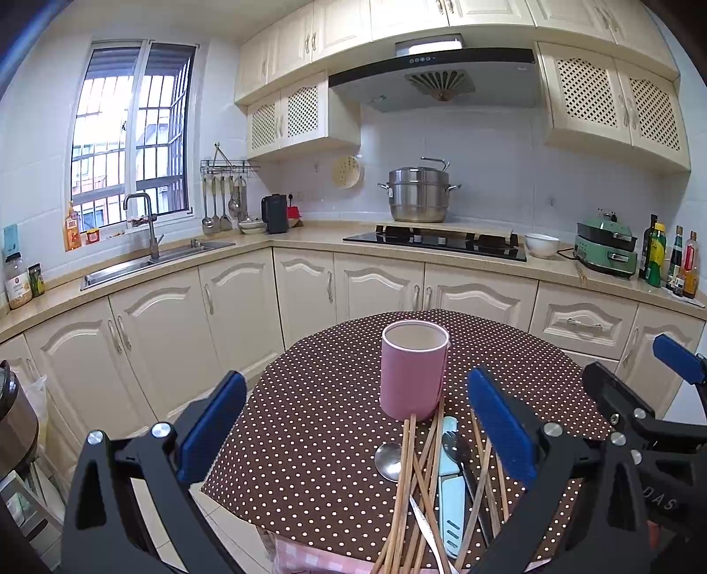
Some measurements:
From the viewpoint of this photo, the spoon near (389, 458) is 259 mm away.
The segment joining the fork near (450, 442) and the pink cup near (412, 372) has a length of 97 mm.
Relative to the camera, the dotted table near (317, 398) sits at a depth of 365 mm.
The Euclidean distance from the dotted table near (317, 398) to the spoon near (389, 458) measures 143 mm.
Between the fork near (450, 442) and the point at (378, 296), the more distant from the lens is the point at (378, 296).
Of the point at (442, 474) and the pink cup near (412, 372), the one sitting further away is the pink cup near (412, 372).
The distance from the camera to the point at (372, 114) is 1396 mm.
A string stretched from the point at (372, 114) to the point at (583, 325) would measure 1558 mm.
